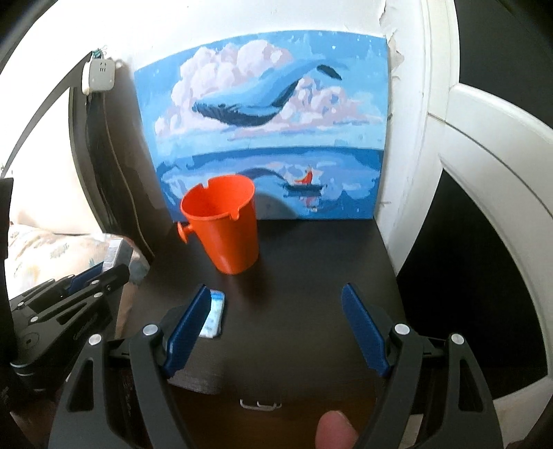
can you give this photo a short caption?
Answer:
a robot gripper reaches over a dark table with an orange-red container in front of a colourful painting.
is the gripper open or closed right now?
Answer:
open
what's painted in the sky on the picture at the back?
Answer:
a whale among clouds
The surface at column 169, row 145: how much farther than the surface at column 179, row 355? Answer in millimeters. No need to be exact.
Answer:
315
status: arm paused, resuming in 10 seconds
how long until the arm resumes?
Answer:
10 seconds
